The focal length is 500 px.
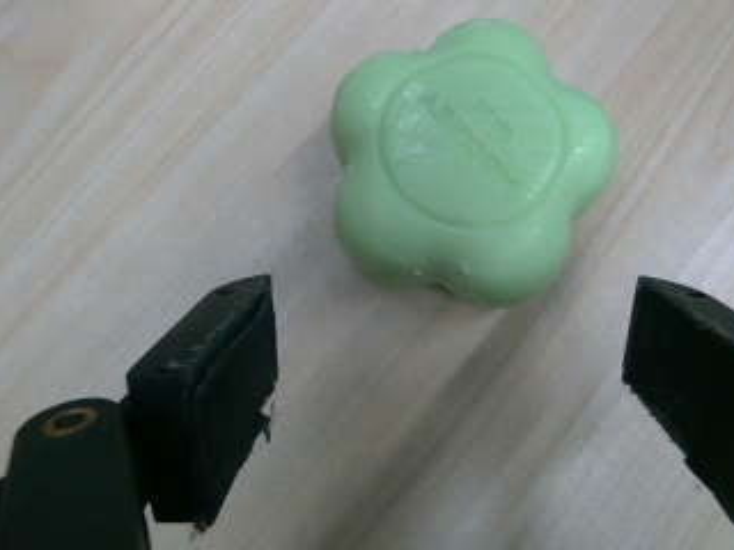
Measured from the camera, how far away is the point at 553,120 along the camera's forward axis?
0.331 feet

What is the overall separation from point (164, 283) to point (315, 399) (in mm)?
52

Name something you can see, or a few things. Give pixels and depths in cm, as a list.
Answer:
- soap (473, 161): 10.0 cm

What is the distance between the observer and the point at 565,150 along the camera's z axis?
100 mm

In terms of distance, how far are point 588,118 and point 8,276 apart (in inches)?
6.10

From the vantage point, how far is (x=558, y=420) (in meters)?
0.124

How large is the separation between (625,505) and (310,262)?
0.336ft

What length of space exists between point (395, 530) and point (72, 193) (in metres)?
0.127

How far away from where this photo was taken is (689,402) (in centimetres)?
7.5

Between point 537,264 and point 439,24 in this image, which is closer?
point 537,264

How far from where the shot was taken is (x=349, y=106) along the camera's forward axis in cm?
10.7

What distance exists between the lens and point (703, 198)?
13.1 cm

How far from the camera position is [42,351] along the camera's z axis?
0.140m

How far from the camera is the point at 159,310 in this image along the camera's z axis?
5.47 inches

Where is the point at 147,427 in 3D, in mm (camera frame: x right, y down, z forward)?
(-28, 20, 67)

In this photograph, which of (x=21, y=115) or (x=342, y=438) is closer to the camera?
(x=342, y=438)

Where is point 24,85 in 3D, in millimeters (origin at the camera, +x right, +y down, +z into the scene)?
(-101, -56, 155)

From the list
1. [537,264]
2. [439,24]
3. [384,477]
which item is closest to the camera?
[537,264]
